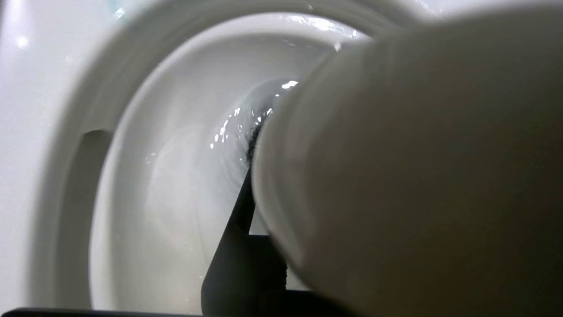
**Question:** The spot at pixel (115, 275) is how far from the camera? [cm]
**Answer:** 26.6 cm.

**Question:** From the camera's point of view, which is nearer: the spot at pixel (278, 73) or the spot at pixel (70, 85)?
**Answer:** The spot at pixel (70, 85).

**Question:** the depth at the spot at pixel (144, 265)? [cm]
**Answer:** 29.2 cm.

**Question:** Kindly provide the distance between the spot at pixel (144, 265) and the spot at pixel (187, 221). [cm]
**Answer:** 5.7 cm.

**Question:** Along the viewing direction, how far away is the spot at pixel (55, 9)? [cm]
**Answer:** 18.0 cm.

**Question:** Quick one: depth of the spot at pixel (179, 249)? [cm]
**Answer:** 31.9 cm.

**Question:** Estimate how far from the lens the spot at pixel (187, 221) is. [cm]
**Answer:** 32.4 cm.

**Question:** How far apart are the spot at pixel (179, 249) and the spot at pixel (115, 275) in real space, point to point? [cm]
**Answer:** 6.6 cm.

